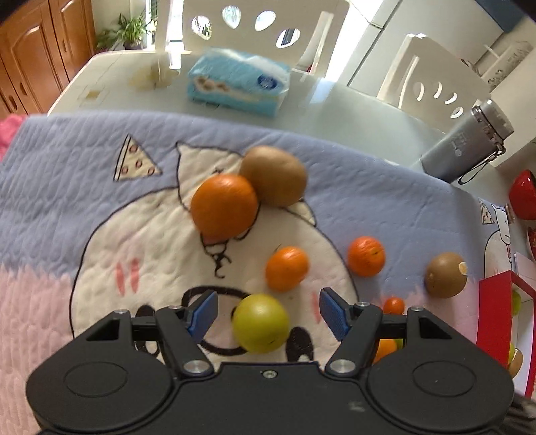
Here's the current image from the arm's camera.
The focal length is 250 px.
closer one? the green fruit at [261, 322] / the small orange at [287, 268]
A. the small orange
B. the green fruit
B.

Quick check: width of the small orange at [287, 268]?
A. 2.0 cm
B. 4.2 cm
B.

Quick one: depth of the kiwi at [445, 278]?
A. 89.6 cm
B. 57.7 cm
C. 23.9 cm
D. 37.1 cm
C.

